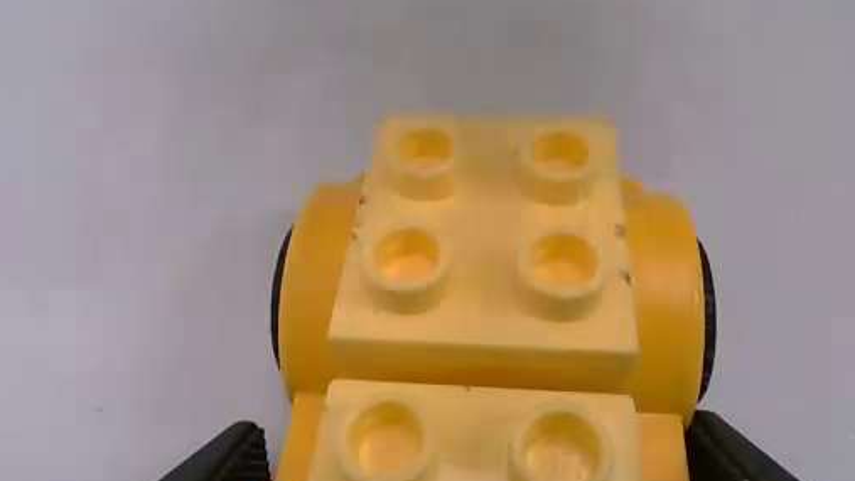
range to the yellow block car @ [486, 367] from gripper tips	3.1cm.
